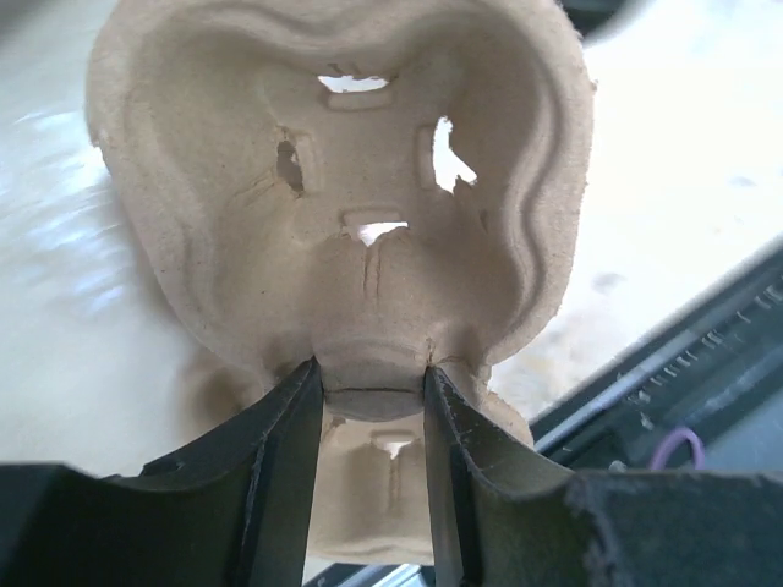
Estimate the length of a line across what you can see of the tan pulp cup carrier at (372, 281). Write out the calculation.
True size ≈ 10.0 cm
Opposite edges: (159, 281), (567, 281)
Size in pixels = 567 - 159 = 408 px
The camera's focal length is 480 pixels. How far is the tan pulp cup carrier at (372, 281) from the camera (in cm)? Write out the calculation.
Distance = focal length · true size / size in pixels = 480 · 10.0 / 408 = 11.8 cm
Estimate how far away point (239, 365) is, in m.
0.139
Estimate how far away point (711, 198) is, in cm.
36.3
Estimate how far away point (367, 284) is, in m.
0.143
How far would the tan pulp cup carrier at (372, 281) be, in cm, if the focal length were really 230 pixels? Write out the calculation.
Distance = focal length · true size / size in pixels = 230 · 10.0 / 408 = 5.6 cm
